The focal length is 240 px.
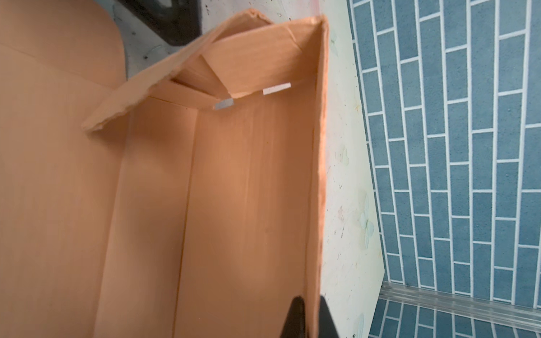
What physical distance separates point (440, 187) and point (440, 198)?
0.027 meters

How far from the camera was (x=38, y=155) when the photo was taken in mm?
124

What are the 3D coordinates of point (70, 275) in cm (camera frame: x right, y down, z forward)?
(-9.2, 4.7, 12.9)

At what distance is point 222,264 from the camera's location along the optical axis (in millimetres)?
141

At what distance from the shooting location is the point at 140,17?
105 millimetres

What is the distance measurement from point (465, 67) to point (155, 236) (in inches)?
21.86

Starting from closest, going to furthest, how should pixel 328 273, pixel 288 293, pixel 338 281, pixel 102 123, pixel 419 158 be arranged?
pixel 288 293 → pixel 102 123 → pixel 328 273 → pixel 338 281 → pixel 419 158

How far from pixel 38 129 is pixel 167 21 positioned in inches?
2.93

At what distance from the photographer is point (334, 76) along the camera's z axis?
42.6 cm

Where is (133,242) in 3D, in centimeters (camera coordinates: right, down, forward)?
(-7.5, 3.8, 14.9)

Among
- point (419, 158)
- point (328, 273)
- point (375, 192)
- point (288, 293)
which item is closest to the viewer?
point (288, 293)

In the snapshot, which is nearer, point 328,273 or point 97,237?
point 97,237

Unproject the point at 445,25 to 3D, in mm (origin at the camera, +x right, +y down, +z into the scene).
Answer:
(329, -252, 414)

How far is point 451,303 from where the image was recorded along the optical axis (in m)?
0.576

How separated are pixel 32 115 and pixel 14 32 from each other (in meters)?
0.032

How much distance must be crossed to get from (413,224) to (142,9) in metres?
0.662

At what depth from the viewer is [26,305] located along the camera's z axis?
117mm

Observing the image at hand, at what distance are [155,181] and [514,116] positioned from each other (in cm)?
58.4

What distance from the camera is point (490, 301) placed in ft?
1.745

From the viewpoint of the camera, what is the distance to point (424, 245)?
0.582m

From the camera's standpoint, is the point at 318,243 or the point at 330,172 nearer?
the point at 318,243

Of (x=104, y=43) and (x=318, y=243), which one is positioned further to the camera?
(x=104, y=43)

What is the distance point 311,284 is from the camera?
7.7cm
